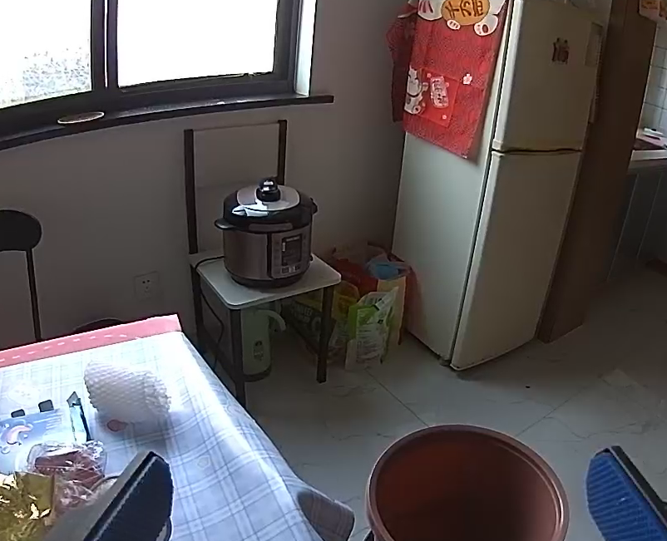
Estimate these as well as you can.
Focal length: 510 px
So how far away from us is point [311, 126] in this picture? Answer: 180 centimetres
Which one is farther, camera-wise: point [570, 25] or point [266, 64]? Answer: Point [266, 64]
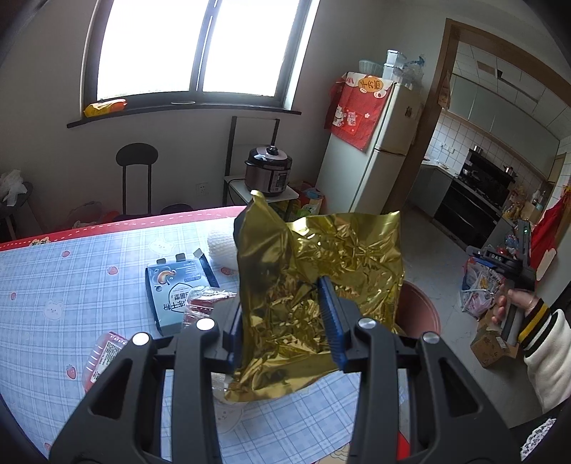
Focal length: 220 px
So how far away from us is point [296, 324] in this picture? Answer: 11 centimetres
Which one is farther, camera-wise: point [232, 83] or point [311, 309]? Answer: Point [232, 83]
